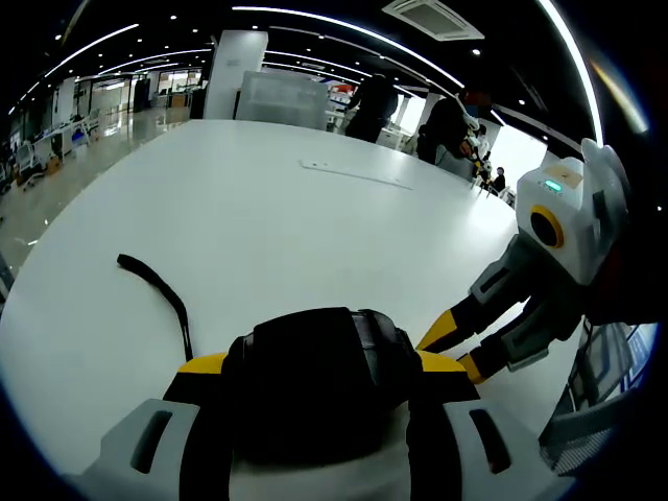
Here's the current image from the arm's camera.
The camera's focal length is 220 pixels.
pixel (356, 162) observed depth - 0.598 metres
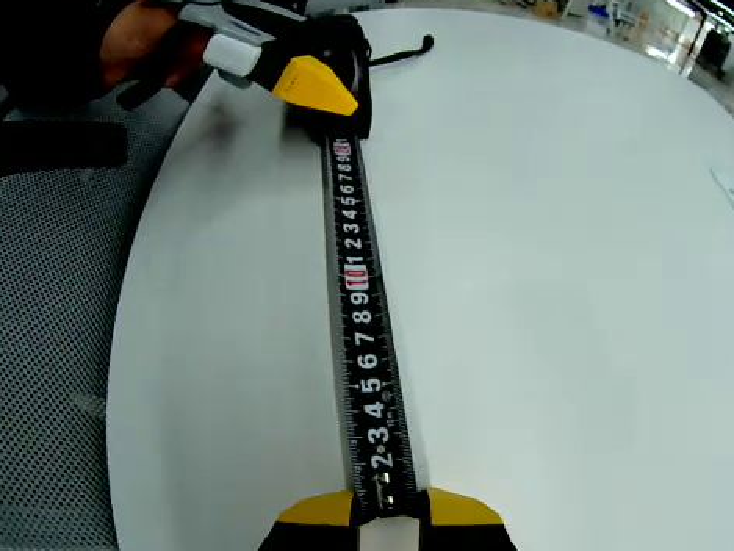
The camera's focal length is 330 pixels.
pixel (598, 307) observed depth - 0.136 metres
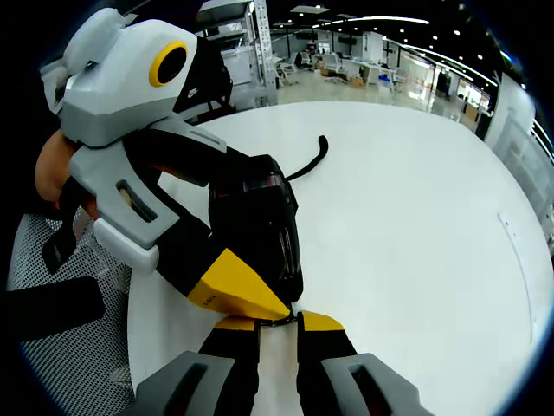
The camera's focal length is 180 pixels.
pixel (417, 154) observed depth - 0.239 metres
